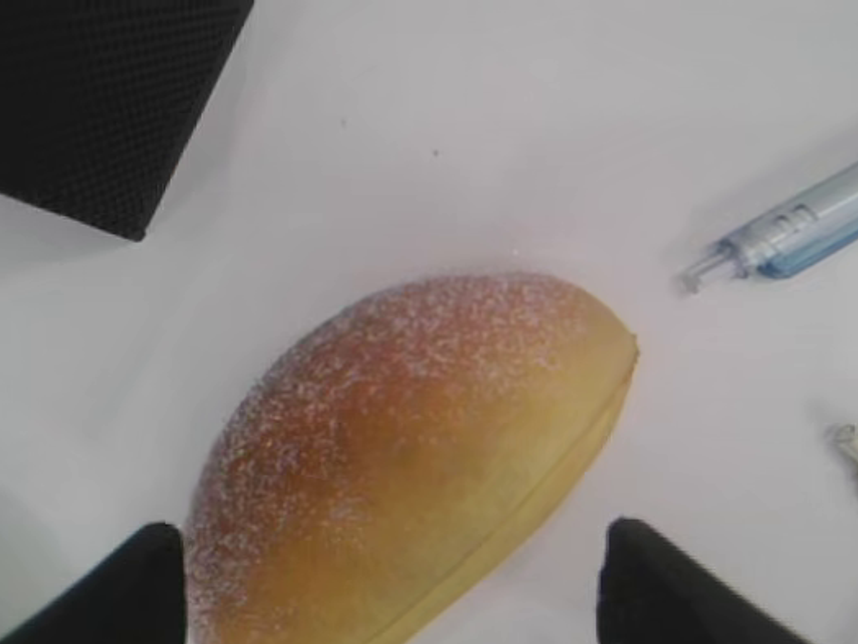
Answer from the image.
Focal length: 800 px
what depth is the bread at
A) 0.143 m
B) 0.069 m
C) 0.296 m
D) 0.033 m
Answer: A
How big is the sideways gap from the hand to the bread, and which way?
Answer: right 0.004 m
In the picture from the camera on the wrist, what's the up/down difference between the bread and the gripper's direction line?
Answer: up 0.003 m
